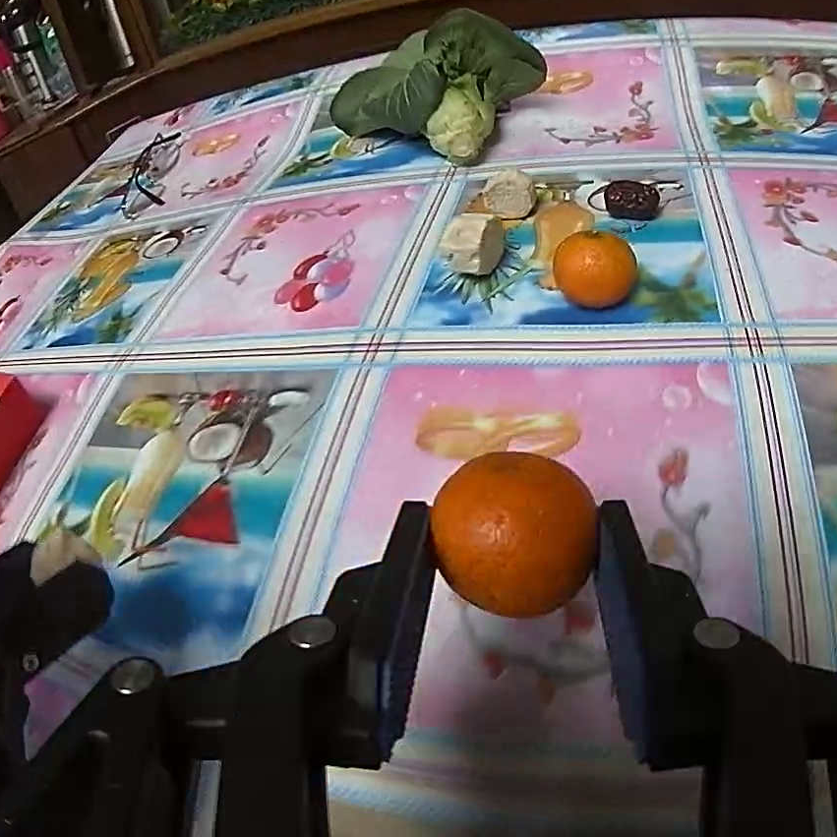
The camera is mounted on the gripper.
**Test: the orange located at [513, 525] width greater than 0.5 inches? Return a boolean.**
True

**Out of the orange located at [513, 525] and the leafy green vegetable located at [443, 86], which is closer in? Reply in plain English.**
The orange is the nearer one.

